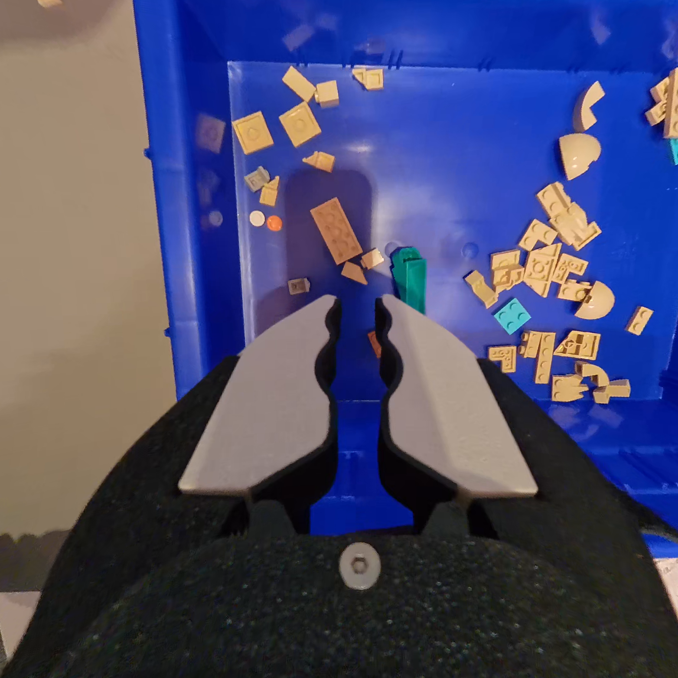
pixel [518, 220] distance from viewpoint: 18.7 cm
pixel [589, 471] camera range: 6.5 cm
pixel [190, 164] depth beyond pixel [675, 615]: 9.5 cm
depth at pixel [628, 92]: 16.8 cm
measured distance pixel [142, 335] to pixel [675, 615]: 23.4 cm
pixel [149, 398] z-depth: 22.2 cm
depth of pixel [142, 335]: 21.3 cm
